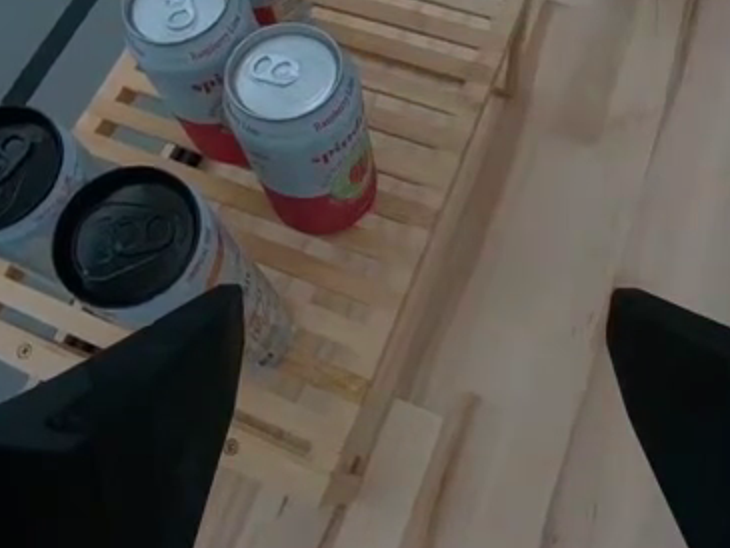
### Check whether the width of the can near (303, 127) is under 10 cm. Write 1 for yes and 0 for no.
1

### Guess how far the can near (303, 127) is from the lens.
28.5 cm

